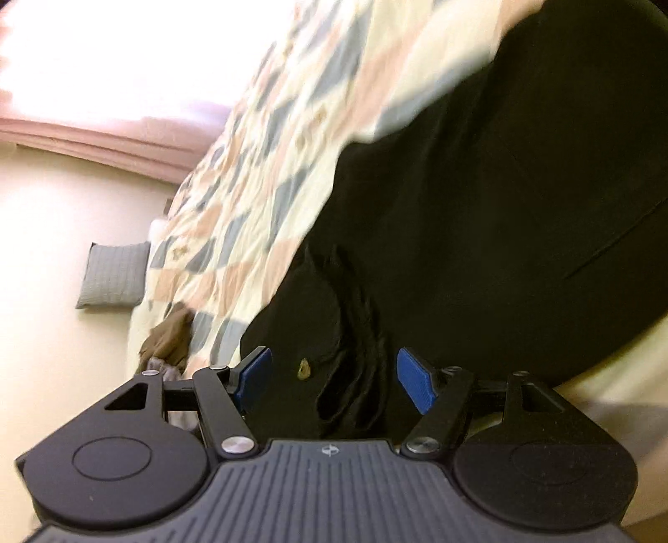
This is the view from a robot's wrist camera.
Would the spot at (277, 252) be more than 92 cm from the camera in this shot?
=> No.
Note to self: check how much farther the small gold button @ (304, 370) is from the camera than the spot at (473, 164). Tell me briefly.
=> 11.3 cm farther.
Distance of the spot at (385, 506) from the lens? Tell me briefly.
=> It's 4.1 cm away.
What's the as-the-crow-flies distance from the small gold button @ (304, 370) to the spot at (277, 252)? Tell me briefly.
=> Around 19.7 cm, point to point.
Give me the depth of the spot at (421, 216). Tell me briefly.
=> About 19.1 cm from the camera.
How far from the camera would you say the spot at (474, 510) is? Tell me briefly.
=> Roughly 3.8 cm from the viewpoint.
